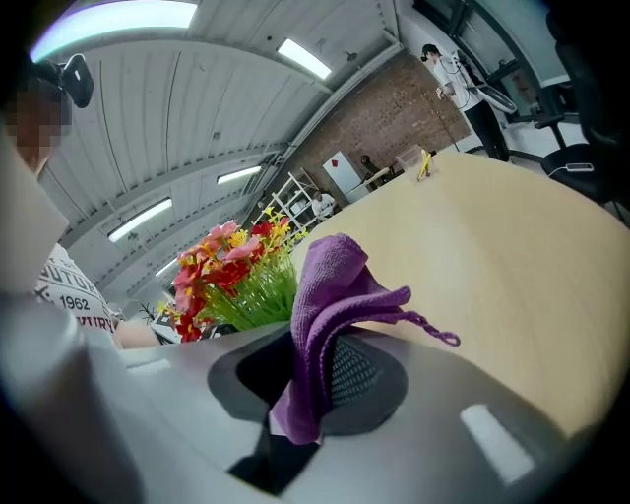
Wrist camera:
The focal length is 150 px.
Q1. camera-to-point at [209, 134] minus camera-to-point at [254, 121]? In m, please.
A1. Depth difference is -0.5m.

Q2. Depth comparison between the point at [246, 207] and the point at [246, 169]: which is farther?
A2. The point at [246, 207] is further.

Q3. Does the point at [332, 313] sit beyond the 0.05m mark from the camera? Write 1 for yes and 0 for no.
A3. 1

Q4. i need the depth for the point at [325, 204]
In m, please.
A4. I'd say 3.4m.

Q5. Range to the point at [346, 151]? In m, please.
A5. 3.3m, roughly.

